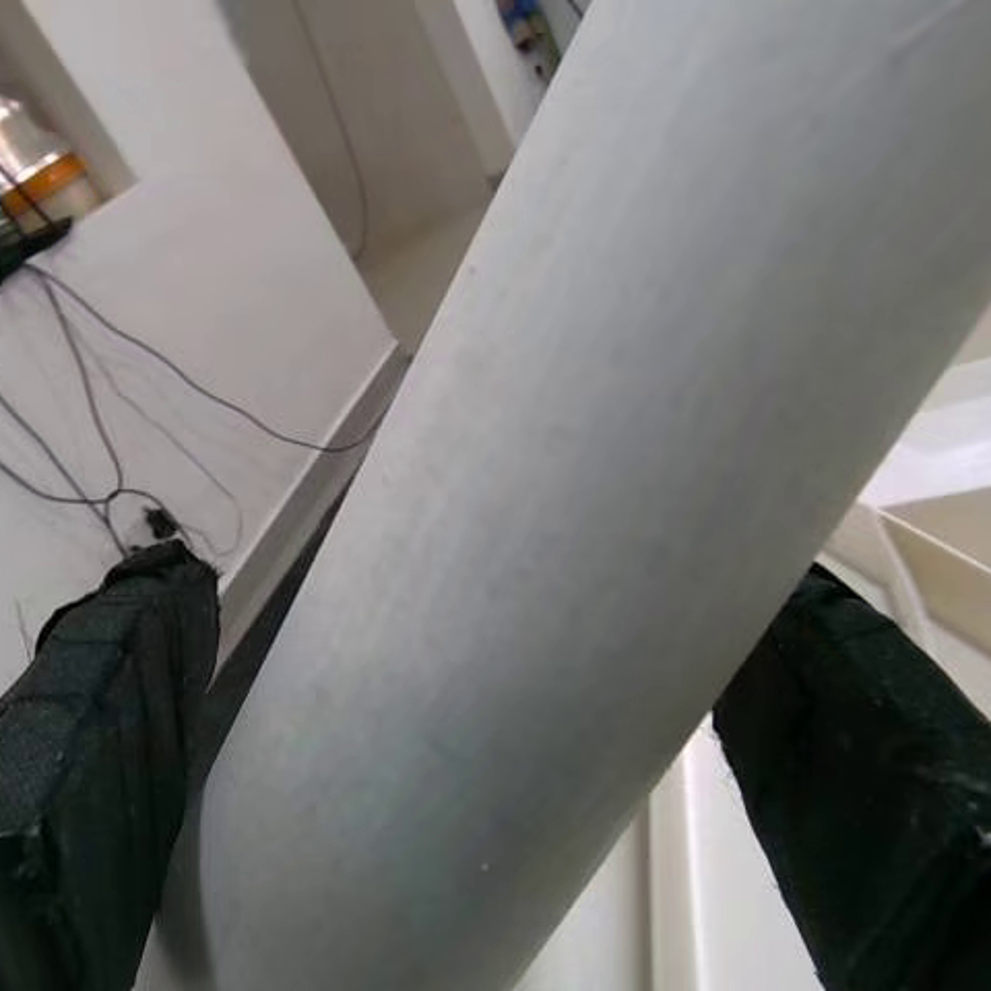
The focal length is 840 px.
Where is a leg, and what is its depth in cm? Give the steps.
Position in the image: (550, 517)
Edges: (402, 383), (798, 579)
Apparent span = sqrt((798 - 402)^2 + (579 - 383)^2) = 442 px
True span: about 3.6 cm
Depth = focal length * true span / apparent span = 840 * 3.6 / 442 = 6.8 cm
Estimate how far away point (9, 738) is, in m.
0.07
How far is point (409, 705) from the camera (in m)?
0.07
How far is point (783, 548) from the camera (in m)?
0.07
